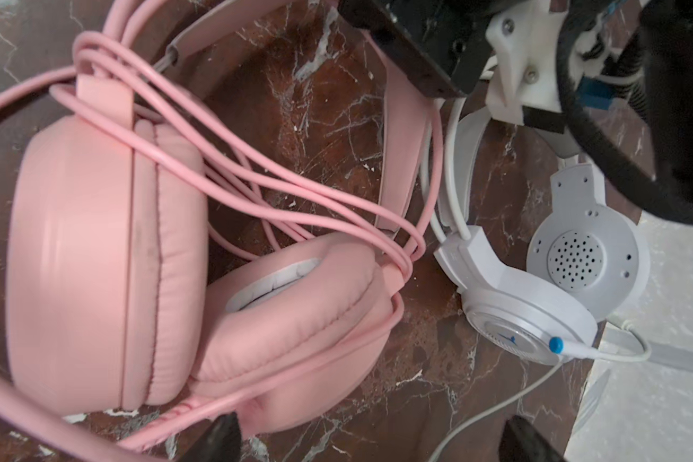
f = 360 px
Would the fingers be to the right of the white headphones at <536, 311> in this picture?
Nope
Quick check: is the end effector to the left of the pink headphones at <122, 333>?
Nope
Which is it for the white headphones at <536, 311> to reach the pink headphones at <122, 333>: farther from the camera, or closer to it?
Closer
